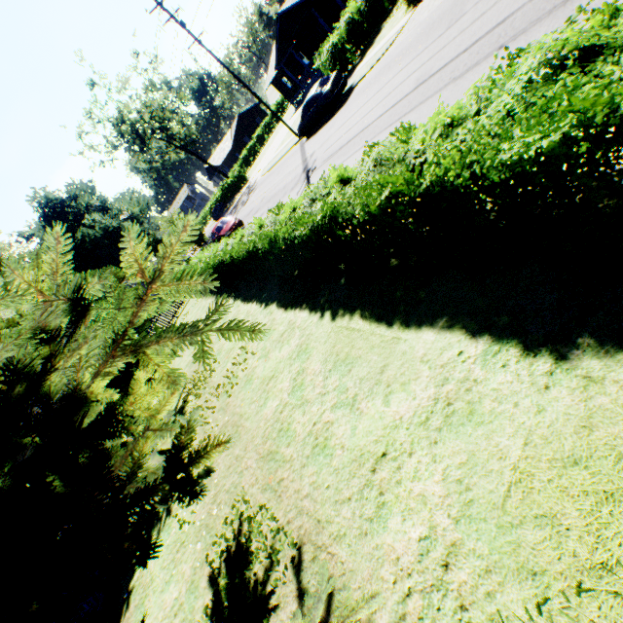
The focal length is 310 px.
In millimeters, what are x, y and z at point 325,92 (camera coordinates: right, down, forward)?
(830, -12847, 18312)

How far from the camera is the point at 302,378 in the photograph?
6.44 meters

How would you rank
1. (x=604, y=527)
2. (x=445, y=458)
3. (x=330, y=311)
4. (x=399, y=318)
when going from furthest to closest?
(x=330, y=311)
(x=399, y=318)
(x=445, y=458)
(x=604, y=527)

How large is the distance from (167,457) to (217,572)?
4.04 meters

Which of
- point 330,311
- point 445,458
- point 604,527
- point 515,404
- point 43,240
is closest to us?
point 604,527

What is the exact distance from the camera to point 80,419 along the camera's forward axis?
110 inches

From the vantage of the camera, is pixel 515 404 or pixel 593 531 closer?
pixel 593 531

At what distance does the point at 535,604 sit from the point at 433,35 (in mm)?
15374

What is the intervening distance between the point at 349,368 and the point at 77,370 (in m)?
3.84

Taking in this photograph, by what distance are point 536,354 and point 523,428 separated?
77 cm

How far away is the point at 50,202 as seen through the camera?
58.5 metres

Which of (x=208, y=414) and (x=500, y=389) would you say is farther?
(x=208, y=414)

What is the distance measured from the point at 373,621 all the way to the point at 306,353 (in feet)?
14.3

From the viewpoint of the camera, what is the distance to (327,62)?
2153cm

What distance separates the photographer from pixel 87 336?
272cm

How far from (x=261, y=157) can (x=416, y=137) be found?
50.6 meters

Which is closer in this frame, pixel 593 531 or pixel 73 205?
pixel 593 531

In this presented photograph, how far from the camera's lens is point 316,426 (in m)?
5.29

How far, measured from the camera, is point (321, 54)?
21.4 metres

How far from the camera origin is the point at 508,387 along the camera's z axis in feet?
10.6

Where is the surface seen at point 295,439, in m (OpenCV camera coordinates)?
(-0.29, 2.29, 5.57)

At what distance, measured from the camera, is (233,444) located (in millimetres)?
7336

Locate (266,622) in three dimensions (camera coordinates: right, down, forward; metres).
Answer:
(-0.59, 4.03, 4.04)
